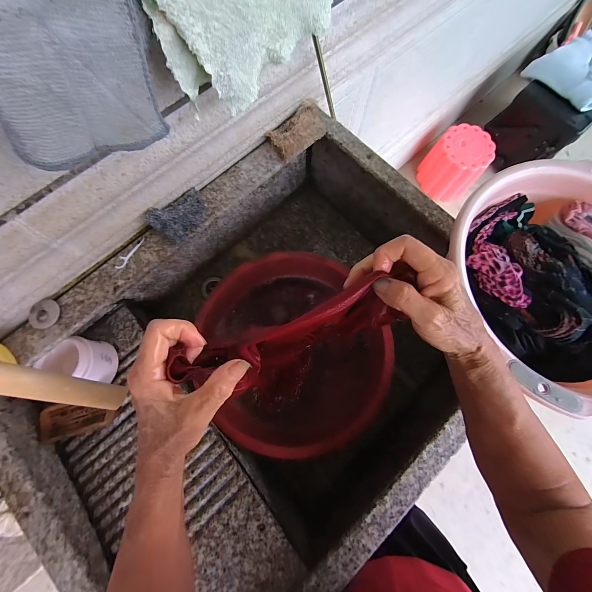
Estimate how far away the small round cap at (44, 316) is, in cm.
43.5
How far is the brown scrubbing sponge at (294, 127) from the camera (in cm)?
51.3
